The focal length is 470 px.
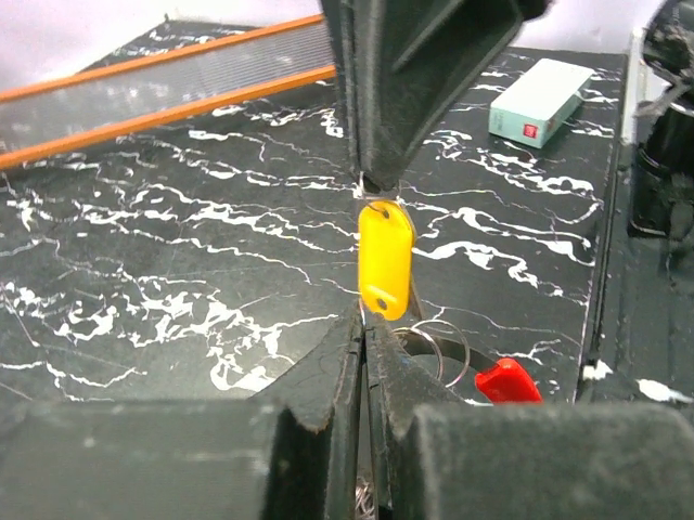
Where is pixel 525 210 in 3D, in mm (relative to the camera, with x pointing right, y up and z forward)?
(146, 40, 375)

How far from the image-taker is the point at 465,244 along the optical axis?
1.176 feet

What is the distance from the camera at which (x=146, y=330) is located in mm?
336

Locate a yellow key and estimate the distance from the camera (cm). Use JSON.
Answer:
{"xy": [385, 260], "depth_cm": 15.5}

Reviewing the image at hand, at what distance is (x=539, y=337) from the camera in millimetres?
293

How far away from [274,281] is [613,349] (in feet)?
0.772

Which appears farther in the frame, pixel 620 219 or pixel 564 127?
pixel 564 127

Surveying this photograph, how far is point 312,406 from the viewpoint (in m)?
0.073

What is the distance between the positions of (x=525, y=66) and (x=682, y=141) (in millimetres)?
246

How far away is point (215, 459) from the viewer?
3.1cm

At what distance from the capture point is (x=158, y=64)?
24.93 inches

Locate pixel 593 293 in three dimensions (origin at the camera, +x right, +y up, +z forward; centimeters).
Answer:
(17.0, -2.3, 31.3)

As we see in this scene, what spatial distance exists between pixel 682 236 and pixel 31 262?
1.684 feet

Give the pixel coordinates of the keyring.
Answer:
(442, 350)

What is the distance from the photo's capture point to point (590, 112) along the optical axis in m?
0.466

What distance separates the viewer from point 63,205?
45.6 centimetres

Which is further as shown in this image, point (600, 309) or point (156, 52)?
point (156, 52)

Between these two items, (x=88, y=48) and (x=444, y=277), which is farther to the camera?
(x=88, y=48)

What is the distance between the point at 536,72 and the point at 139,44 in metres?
0.589
